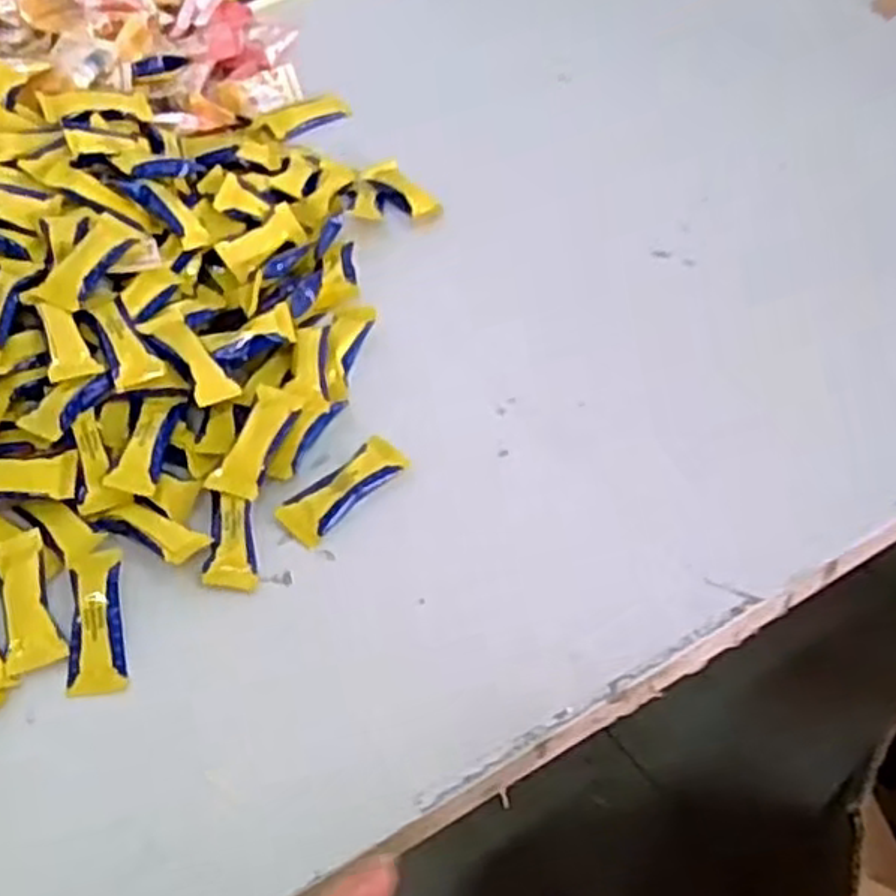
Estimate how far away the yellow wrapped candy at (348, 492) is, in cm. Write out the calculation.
Edge pixels: (286, 533), (391, 443)
True size ≈ 6.7 cm
Apparent size = √((391 − 286)² + (533 − 443)²) = 138 px
Focal length ≈ 950 px
Depth = focal length × true size / apparent size = 950 × 6.7 / 138 = 46.1 cm
